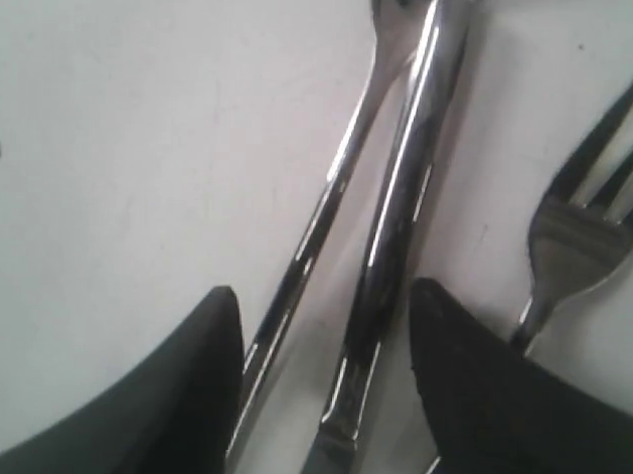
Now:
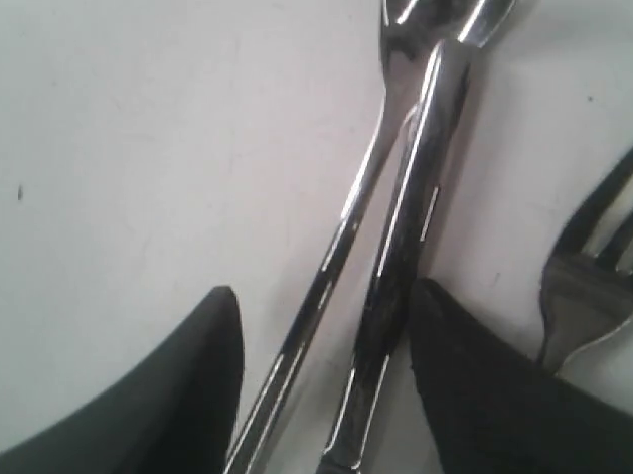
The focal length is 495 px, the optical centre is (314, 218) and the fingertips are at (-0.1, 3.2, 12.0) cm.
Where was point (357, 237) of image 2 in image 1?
[345, 196]
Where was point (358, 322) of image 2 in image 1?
[350, 292]
